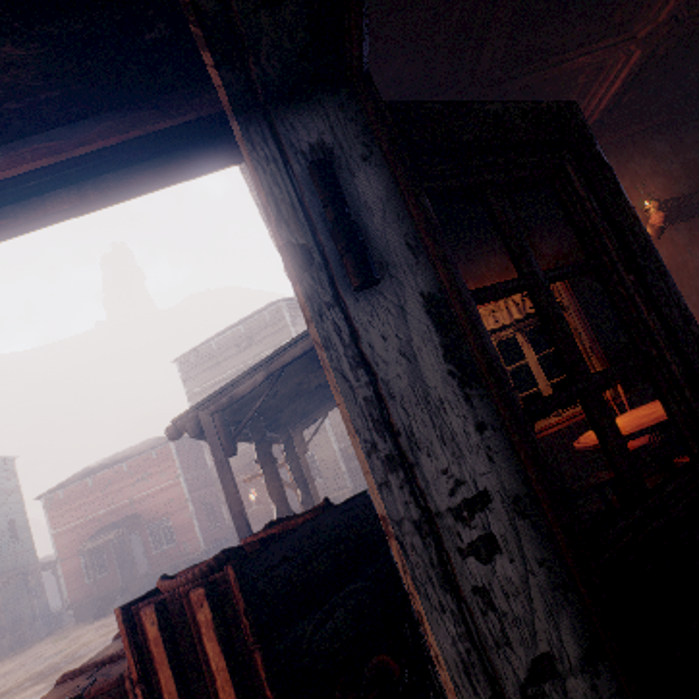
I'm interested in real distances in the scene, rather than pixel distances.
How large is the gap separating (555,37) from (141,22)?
345 centimetres

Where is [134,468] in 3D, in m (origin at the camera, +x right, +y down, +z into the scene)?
(-11.87, 6.36, 37.09)

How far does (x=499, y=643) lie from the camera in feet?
3.85

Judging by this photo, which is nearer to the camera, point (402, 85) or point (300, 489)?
point (402, 85)

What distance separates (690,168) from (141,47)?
22.5 ft

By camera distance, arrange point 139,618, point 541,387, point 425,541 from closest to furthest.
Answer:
point 425,541 < point 139,618 < point 541,387

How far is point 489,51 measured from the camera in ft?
15.4

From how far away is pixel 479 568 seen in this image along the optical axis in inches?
46.9

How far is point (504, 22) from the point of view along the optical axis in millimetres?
4369

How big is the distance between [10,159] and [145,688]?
9.30ft

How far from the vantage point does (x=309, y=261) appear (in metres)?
1.29

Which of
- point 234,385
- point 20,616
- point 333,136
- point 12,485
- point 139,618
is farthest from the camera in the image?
point 12,485

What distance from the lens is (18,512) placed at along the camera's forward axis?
4361 cm

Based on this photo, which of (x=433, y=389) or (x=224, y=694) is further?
(x=224, y=694)

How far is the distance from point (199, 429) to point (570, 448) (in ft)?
15.4

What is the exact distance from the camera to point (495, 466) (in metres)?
1.22

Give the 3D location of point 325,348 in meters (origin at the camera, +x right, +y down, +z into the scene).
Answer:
(-0.04, -0.01, 1.26)

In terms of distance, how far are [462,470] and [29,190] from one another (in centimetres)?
402

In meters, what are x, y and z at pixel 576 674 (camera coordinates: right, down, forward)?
(0.41, 0.57, 1.16)

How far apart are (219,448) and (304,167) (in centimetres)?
743

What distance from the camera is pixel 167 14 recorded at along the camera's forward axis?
3.10m

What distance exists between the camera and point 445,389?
4.07ft
